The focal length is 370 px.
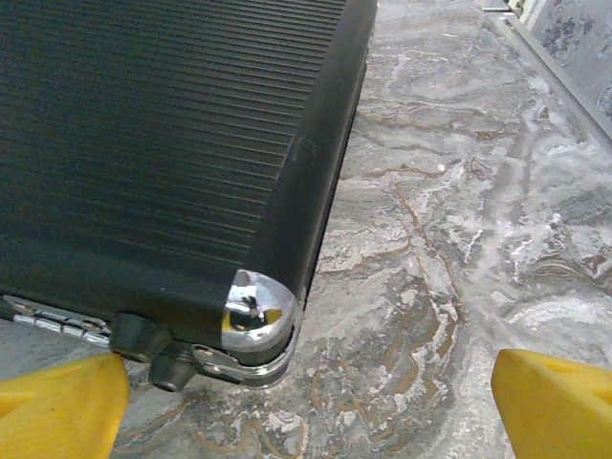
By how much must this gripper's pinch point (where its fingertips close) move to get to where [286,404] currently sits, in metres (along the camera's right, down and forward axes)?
(-0.009, 0.027, 0.041)

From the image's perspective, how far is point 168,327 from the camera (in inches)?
3.67

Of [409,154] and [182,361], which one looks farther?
[409,154]

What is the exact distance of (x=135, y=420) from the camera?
0.421ft

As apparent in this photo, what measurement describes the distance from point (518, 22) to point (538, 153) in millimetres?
228

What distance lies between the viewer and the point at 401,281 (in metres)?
0.165

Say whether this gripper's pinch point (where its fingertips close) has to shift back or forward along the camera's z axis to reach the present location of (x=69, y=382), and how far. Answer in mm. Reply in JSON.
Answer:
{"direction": "back", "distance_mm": 18}

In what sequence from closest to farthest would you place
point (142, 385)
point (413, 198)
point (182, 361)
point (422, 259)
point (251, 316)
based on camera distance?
1. point (251, 316)
2. point (182, 361)
3. point (142, 385)
4. point (422, 259)
5. point (413, 198)

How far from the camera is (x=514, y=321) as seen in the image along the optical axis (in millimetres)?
157

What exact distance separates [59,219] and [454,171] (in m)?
0.186

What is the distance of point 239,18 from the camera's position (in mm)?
165

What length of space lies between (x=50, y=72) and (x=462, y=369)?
0.191 meters

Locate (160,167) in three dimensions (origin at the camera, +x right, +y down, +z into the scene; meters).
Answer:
(-0.043, -0.018, 0.110)

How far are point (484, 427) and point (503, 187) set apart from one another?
125 millimetres

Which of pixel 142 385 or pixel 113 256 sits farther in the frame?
pixel 142 385

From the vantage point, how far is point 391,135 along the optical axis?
0.732 feet

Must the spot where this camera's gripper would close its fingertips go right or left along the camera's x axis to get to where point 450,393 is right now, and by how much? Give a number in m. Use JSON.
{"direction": "right", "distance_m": 0.053}

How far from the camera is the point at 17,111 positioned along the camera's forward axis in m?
0.121

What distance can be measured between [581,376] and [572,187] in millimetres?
169

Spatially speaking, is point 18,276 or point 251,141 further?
point 251,141

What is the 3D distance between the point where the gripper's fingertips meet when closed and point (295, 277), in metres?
0.024

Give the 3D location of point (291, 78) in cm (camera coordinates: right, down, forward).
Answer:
(-0.6, -5.6, 13.9)

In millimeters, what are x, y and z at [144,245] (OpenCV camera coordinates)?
(-41, 4, 94)

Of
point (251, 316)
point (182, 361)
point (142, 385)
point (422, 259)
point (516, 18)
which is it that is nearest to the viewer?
point (251, 316)

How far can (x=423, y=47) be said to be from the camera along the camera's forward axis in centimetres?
28.6

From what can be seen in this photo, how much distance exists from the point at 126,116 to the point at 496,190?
0.594ft

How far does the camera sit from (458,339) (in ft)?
0.496
